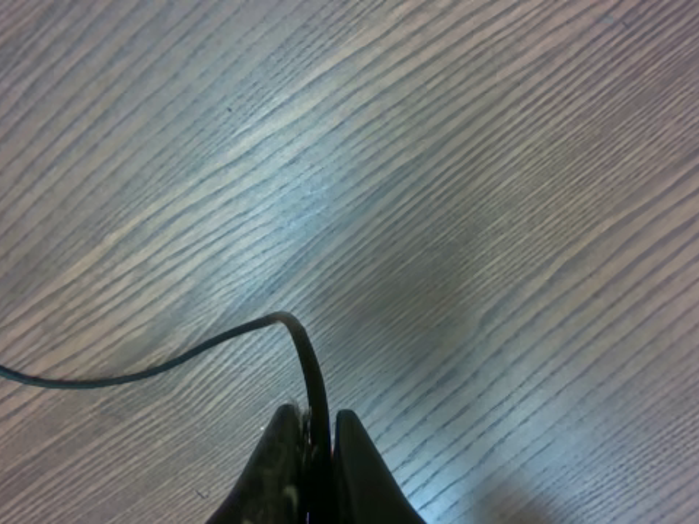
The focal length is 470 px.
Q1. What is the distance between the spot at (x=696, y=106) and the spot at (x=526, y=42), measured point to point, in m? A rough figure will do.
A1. About 0.10 m, straight-line.

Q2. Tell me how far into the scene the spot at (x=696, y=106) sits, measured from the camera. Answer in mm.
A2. Estimated at 266 mm.

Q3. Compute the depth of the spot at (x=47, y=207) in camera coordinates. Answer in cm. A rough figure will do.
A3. 26 cm, roughly.

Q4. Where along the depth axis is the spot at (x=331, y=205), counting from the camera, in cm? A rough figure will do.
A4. 26 cm from the camera.

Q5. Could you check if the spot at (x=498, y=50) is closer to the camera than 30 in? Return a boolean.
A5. true

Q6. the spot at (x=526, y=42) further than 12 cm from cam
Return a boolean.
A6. true

